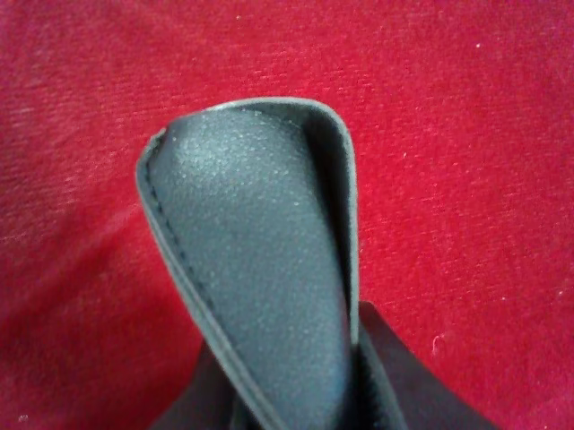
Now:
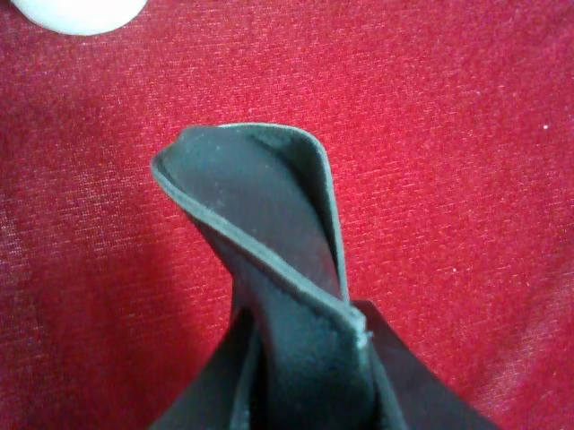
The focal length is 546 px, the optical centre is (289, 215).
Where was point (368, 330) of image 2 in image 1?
on the gripper
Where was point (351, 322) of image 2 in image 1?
moved
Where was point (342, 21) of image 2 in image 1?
out of view
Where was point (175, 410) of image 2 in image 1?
on the gripper
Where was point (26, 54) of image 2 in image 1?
out of view
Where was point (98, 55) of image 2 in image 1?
out of view
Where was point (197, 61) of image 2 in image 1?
out of view
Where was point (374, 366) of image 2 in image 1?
on the gripper
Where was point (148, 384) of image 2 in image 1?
on the gripper
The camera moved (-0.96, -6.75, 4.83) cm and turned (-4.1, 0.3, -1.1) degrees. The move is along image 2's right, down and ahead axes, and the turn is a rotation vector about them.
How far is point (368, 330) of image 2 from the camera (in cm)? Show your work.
Same point in image 1: it moves with the camera, so can't triangulate
Estimated depth: about 9.7 cm
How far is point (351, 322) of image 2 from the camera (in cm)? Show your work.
Same point in image 1: it moved, so can't triangulate
Estimated depth: about 8.5 cm
